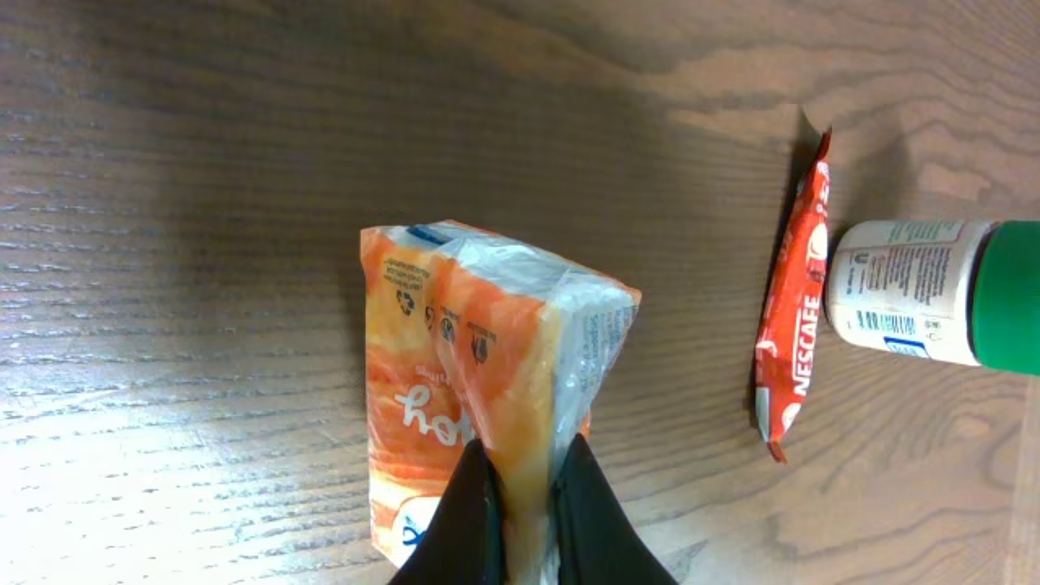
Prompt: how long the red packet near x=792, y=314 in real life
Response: Based on the photo, the length of the red packet near x=792, y=314 is estimated at 14.2 centimetres.

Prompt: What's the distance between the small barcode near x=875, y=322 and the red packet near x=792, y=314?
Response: The distance from the small barcode near x=875, y=322 to the red packet near x=792, y=314 is 4.6 centimetres.

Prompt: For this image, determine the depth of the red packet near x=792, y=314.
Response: From where the picture was taken, the red packet near x=792, y=314 is about 24.2 centimetres away.

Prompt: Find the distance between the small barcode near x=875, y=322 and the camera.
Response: From where the picture was taken, the small barcode near x=875, y=322 is about 25.0 centimetres away.

